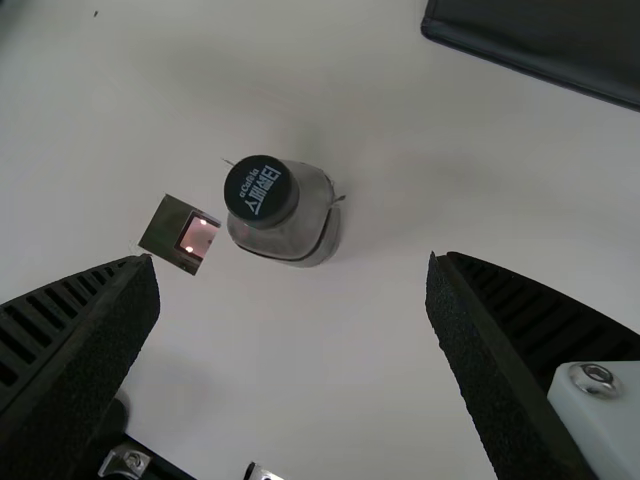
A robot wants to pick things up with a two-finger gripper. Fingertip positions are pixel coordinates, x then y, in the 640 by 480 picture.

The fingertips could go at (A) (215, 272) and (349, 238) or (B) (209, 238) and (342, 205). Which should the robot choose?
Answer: B

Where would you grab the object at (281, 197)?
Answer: [[202, 202], [345, 208]]

